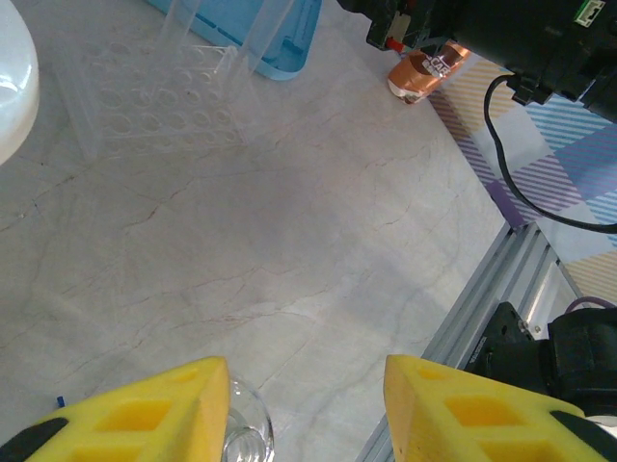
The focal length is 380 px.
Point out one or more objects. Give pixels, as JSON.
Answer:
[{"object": "clear glass vessel", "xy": [241, 433]}, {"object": "clear tube rack", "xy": [154, 106]}]

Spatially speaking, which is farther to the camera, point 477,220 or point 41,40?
point 477,220

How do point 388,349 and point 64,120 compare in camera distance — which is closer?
point 64,120

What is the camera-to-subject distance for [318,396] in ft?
0.937

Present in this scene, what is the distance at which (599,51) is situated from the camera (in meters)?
0.119

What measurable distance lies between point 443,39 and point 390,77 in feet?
1.222

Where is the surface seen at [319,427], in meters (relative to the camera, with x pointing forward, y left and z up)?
(0.277, -0.012, -0.144)

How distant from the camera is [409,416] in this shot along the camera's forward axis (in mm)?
74

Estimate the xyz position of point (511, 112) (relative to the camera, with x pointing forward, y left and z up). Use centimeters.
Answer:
(56.7, -31.5, 18.2)

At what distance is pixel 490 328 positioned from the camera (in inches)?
17.09

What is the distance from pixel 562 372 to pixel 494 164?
39.2 centimetres

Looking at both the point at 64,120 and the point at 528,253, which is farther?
the point at 528,253

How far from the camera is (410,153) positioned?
476 mm

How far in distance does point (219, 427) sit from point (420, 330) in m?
0.325

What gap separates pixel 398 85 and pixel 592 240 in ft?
1.271

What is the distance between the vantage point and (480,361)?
0.397 m

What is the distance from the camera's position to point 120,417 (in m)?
0.069

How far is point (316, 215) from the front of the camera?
0.350 metres
